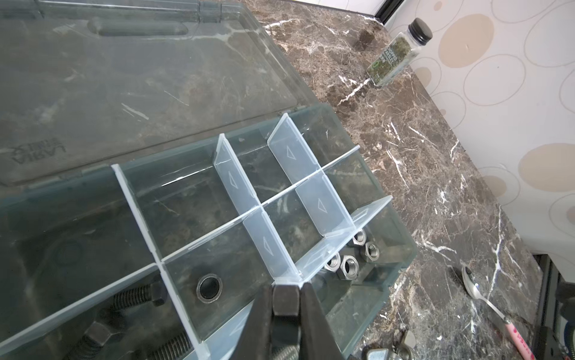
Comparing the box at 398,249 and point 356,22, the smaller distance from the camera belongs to the box at 398,249.
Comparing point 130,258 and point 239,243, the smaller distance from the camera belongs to point 130,258.
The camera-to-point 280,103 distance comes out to 282 millimetres.
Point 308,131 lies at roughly 283 millimetres from the camera.
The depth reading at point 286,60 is 294 millimetres.
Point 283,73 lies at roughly 303 millimetres from the camera.
